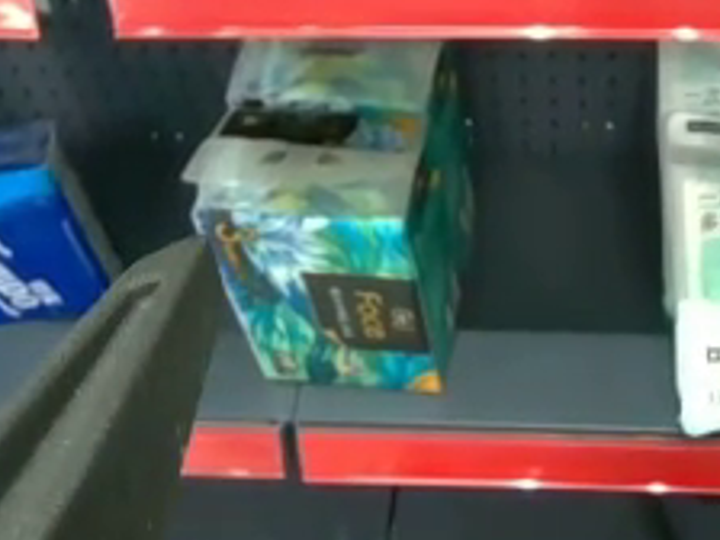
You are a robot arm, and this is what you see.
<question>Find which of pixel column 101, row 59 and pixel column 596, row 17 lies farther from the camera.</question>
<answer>pixel column 101, row 59</answer>
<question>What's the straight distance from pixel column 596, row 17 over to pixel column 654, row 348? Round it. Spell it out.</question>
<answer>fifteen inches</answer>
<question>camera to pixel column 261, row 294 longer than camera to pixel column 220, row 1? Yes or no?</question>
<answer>yes</answer>
